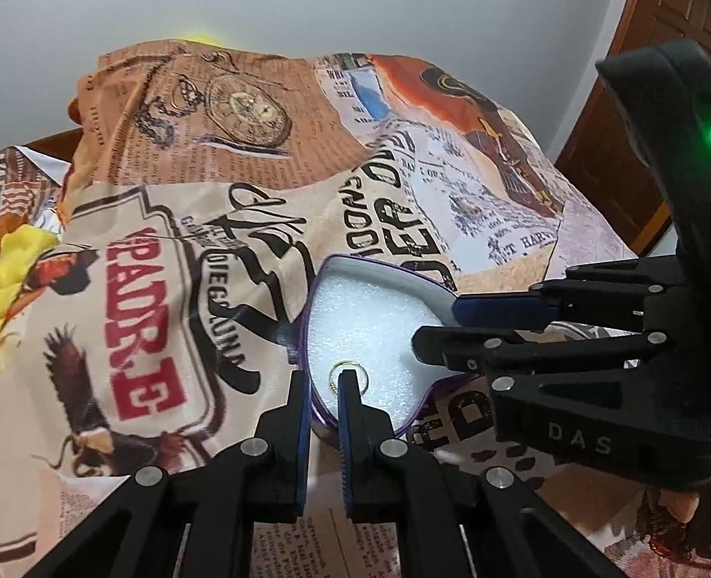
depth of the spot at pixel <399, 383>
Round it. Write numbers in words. Sixteen centimetres.
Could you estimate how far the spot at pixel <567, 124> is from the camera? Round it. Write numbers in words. One hundred sixty-seven centimetres.
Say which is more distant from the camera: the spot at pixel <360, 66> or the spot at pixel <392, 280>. The spot at pixel <360, 66>.
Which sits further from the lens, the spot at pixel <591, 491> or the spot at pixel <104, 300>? The spot at pixel <104, 300>.
